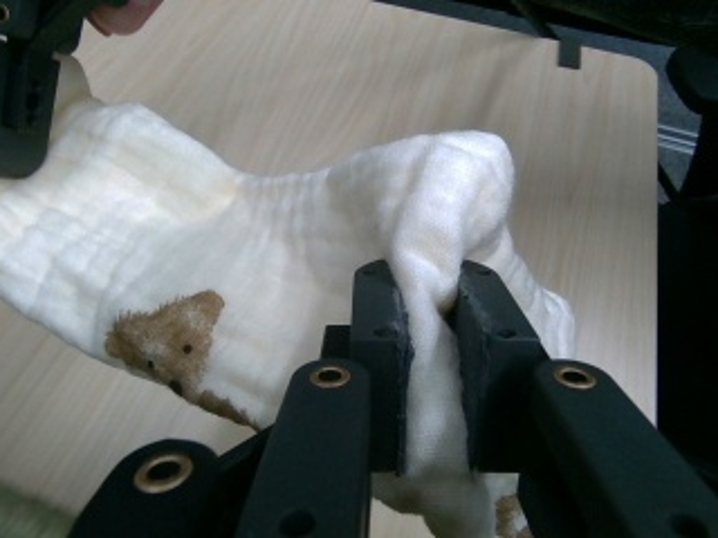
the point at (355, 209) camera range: 11.7 centimetres.
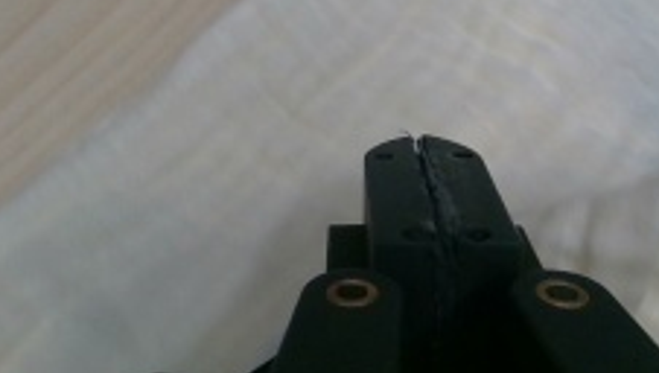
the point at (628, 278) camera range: 13.4 centimetres.
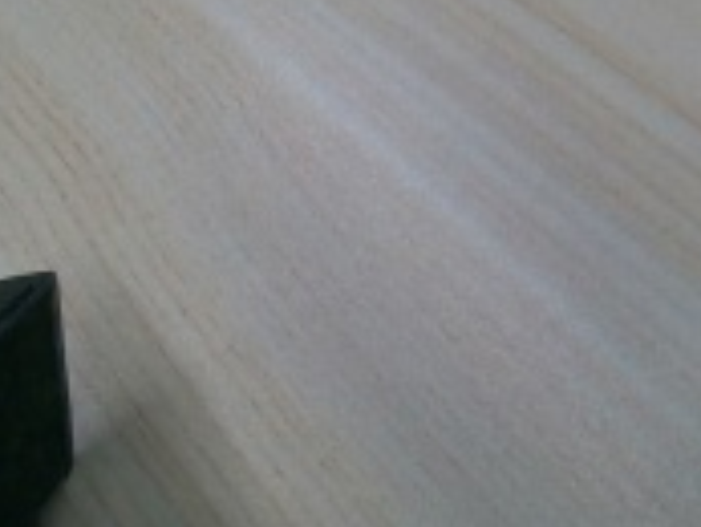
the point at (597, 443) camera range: 9.8 centimetres.
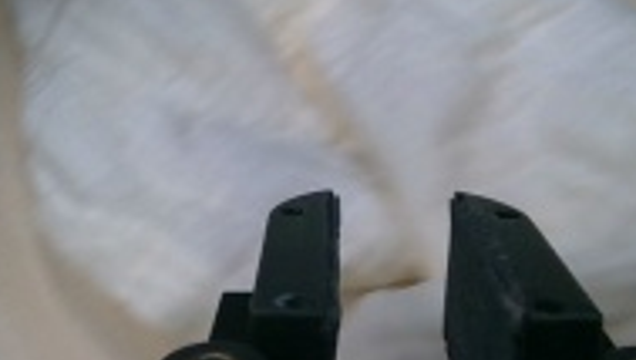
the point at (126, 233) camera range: 18.2 centimetres.
